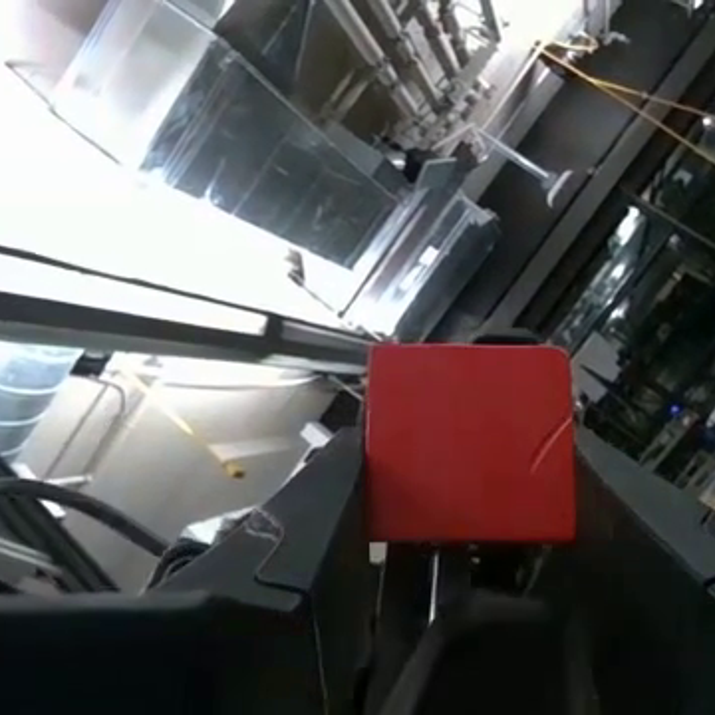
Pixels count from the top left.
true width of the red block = 3 cm
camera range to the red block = 10 cm
